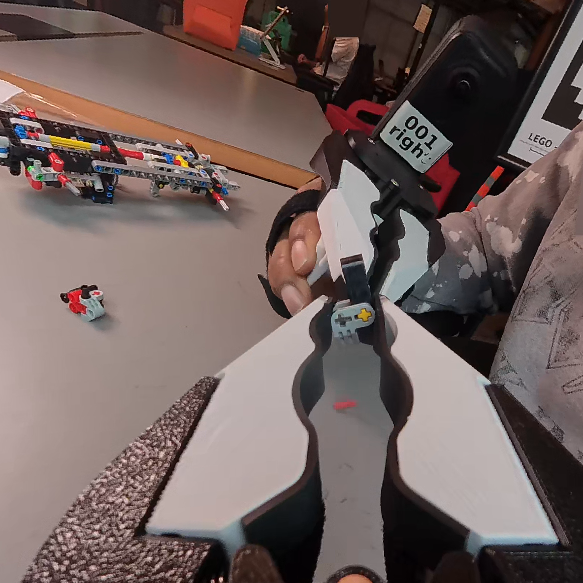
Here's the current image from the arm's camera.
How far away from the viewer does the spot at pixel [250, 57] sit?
~277.7 cm
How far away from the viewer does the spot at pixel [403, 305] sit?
~38.8 cm
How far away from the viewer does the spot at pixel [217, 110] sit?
~85.1 cm
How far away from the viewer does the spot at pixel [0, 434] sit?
~21.3 cm
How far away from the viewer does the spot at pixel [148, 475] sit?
~7.3 cm
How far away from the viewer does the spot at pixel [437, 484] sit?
~6.4 cm
